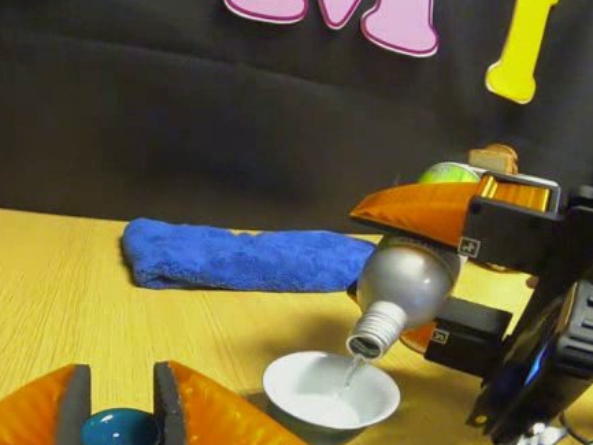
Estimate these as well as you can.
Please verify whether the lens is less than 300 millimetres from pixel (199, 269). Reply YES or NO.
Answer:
NO
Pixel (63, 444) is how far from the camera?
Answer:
around 83 millimetres
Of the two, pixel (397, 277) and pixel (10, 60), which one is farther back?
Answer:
pixel (10, 60)
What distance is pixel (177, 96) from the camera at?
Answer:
around 522 millimetres
